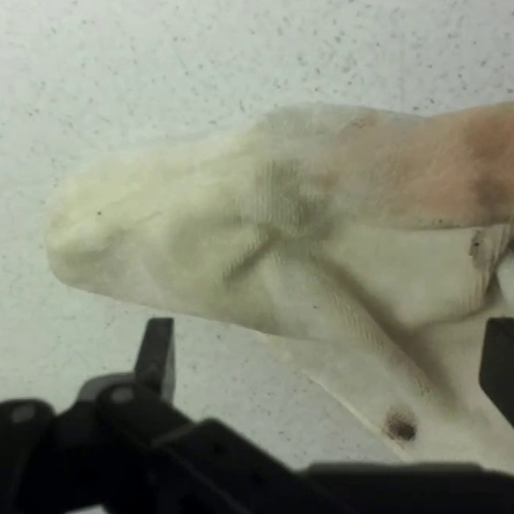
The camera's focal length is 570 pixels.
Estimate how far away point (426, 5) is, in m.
0.217
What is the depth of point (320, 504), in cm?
7.7
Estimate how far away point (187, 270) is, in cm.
26.9
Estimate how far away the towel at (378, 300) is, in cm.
27.4
